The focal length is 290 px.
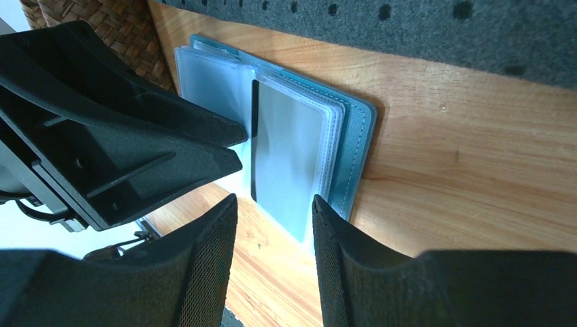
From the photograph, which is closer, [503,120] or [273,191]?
[503,120]

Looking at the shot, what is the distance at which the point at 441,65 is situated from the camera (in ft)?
0.319

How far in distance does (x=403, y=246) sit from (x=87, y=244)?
2.929ft

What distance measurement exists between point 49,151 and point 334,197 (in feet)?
0.453

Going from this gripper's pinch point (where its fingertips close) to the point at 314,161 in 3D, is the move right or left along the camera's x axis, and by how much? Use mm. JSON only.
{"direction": "right", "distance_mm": 20}

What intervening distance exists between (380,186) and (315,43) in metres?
0.072

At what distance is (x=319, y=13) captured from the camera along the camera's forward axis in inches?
4.01

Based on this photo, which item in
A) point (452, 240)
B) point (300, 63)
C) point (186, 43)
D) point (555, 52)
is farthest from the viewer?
point (186, 43)

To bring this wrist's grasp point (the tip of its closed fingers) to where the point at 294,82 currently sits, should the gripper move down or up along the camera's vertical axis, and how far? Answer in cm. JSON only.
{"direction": "up", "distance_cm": 5.9}

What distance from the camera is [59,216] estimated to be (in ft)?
0.510

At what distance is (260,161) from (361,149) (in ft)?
0.244

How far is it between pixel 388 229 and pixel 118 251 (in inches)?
22.85

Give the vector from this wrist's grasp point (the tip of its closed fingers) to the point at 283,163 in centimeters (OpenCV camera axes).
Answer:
(0.5, -1.8, 1.8)

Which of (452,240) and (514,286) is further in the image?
(452,240)

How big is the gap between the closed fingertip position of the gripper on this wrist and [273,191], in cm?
3.6

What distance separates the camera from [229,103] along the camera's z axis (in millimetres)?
186

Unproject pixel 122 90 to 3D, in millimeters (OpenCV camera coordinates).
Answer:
(-100, -44, 178)

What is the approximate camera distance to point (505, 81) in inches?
3.37

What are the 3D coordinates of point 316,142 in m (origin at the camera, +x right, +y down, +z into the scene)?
(0.015, -0.009, 0.140)

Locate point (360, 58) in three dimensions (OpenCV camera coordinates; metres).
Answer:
(0.031, -0.042, 0.119)

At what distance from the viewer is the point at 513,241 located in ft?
0.321

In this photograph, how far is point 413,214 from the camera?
12.4 centimetres

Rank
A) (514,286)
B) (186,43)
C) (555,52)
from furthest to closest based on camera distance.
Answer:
1. (186,43)
2. (555,52)
3. (514,286)

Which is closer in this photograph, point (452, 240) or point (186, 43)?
point (452, 240)

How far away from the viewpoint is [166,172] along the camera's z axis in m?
0.159

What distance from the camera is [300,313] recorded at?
23.1 centimetres

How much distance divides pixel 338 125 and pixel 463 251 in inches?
3.88
